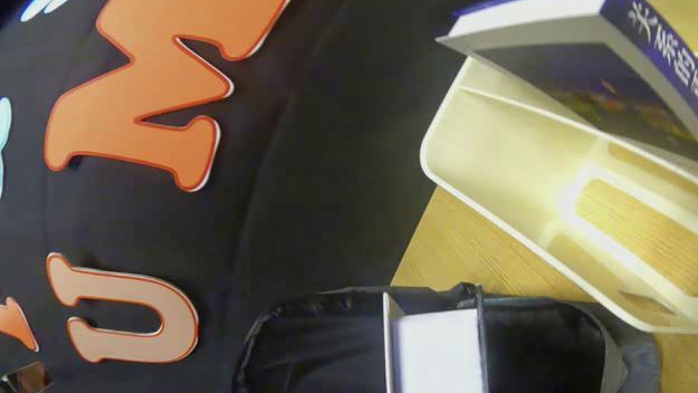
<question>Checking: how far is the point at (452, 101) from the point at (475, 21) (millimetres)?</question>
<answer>About 96 mm</answer>
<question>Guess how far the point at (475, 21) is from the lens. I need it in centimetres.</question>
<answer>About 19.6 cm</answer>
